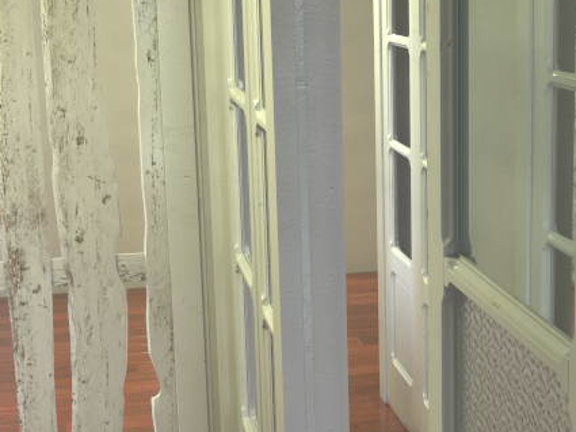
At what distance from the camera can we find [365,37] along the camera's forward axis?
7307 millimetres

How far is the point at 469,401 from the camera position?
1.35 meters

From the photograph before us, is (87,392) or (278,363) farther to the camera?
(87,392)

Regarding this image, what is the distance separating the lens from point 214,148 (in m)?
3.25

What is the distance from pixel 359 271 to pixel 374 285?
318 mm

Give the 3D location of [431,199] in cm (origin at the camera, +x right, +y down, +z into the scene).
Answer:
(17, -2, 139)

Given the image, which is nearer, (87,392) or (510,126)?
(510,126)

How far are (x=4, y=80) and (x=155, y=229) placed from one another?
0.65 m

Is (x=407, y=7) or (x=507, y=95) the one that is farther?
(x=407, y=7)

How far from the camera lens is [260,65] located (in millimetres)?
2567

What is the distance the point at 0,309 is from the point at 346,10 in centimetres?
273

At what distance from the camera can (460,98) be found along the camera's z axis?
51.6 inches

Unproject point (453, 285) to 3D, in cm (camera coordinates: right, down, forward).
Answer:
(18, 8, 134)

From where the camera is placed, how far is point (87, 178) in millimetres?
3679

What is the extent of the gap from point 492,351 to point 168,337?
8.69 ft

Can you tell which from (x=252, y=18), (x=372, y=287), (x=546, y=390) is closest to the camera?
(x=546, y=390)

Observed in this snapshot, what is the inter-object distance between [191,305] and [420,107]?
1292mm

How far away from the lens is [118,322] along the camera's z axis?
12.4 ft

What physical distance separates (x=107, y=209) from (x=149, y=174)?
0.56ft

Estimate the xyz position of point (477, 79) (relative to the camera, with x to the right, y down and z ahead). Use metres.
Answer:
(0.20, -0.14, 1.25)

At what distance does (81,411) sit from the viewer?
3.83 m

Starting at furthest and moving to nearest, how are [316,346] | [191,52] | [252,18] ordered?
1. [191,52]
2. [252,18]
3. [316,346]

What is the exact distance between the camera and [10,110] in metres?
3.60
